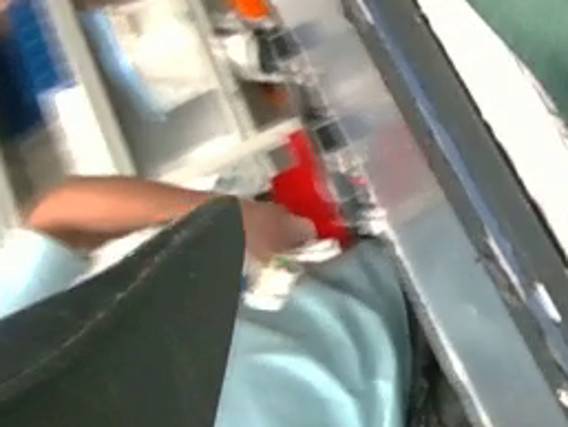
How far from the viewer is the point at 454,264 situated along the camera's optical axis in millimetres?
536

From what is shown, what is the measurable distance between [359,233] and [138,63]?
4.512 ft

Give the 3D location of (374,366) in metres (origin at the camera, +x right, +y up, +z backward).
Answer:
(0.114, -0.185, -1.092)

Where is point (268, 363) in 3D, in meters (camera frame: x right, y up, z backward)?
(-0.014, -0.176, -1.085)

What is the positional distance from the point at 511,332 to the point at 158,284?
35.8cm

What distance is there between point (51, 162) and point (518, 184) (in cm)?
232.2

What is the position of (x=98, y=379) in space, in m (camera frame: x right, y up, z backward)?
(-0.018, -0.017, -0.096)

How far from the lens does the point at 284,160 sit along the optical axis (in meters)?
2.359

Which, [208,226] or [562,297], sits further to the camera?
[562,297]

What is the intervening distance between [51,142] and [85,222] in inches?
56.37

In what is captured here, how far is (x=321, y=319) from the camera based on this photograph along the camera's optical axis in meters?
1.098

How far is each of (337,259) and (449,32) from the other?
2.784 ft

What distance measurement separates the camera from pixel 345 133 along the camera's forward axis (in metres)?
0.848

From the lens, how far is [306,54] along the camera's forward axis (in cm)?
88.1

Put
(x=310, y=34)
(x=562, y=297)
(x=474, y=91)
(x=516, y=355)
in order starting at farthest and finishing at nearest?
(x=310, y=34)
(x=516, y=355)
(x=562, y=297)
(x=474, y=91)

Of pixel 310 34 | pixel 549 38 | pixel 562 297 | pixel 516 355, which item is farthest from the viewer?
pixel 310 34

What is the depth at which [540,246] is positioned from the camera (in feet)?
1.040

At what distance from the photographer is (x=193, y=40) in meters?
2.370

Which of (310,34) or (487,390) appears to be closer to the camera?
(487,390)

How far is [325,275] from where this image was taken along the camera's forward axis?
1.117 meters

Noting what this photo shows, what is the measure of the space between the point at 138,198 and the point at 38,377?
3.525ft

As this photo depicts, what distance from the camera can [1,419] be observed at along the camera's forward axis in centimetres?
7.7

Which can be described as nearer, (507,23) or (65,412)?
(65,412)
